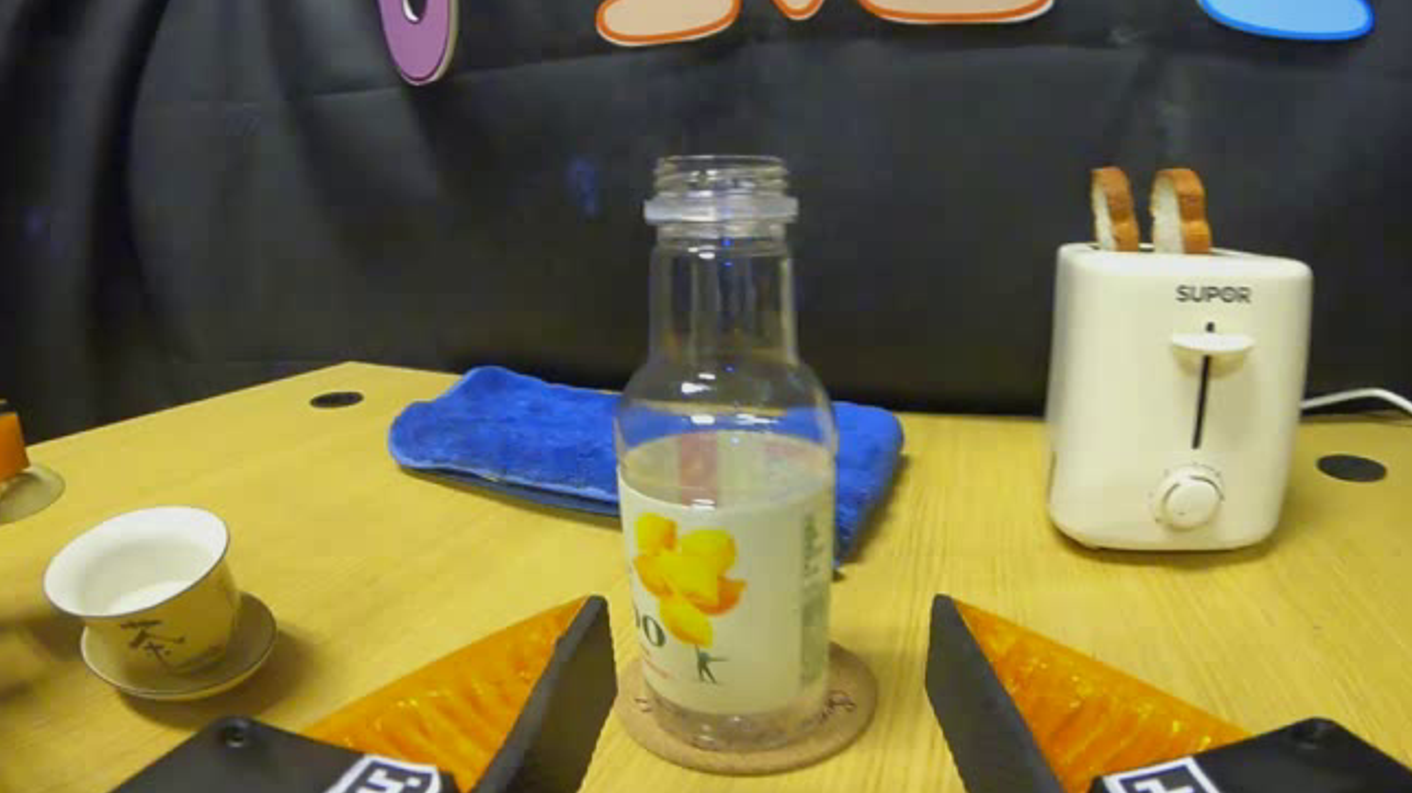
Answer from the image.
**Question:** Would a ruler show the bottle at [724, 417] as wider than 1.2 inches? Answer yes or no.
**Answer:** Yes

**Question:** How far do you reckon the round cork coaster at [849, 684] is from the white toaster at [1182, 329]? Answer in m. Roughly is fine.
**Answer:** Approx. 0.21 metres

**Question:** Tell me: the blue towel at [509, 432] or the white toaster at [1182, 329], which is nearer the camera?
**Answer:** The white toaster

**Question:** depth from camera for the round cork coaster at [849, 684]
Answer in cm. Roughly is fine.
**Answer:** Approx. 21 centimetres

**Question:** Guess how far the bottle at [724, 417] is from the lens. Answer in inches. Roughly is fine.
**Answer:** Approx. 6 inches

